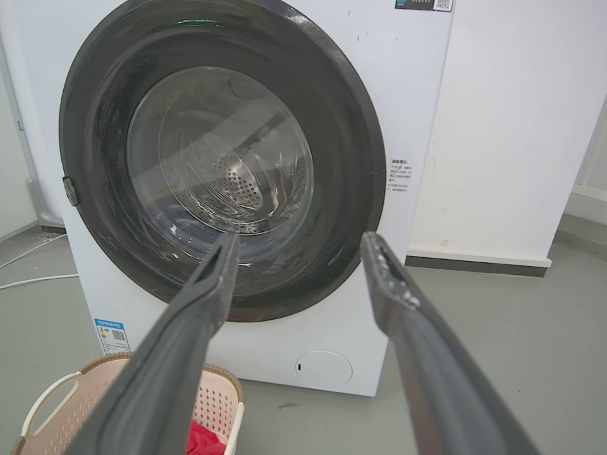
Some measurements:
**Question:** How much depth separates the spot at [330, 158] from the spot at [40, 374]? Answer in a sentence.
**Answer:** How much farther the spot at [40, 374] is than the spot at [330, 158] from the camera: 277 mm.

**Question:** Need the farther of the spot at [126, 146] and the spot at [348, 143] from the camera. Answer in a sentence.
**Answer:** Ranking the spot at [126, 146] and the spot at [348, 143] by depth, the farther comes out as the spot at [126, 146].

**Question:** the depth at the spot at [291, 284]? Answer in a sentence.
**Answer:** The camera is separated from the spot at [291, 284] by 501 mm.

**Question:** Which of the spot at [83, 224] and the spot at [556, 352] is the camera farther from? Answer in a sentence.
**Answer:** From the camera's viewpoint, the farther of the spot at [83, 224] and the spot at [556, 352] is the spot at [556, 352].

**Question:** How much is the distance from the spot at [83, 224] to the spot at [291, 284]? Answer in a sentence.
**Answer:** As the crow flies, the spot at [83, 224] to the spot at [291, 284] is 396 mm.

